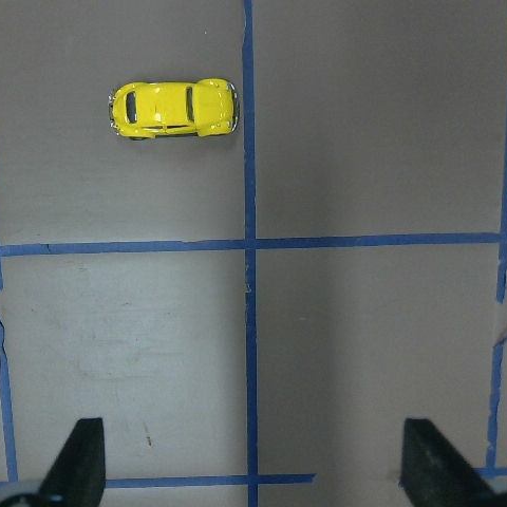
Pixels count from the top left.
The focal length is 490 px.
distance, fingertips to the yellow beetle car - 31.6cm.
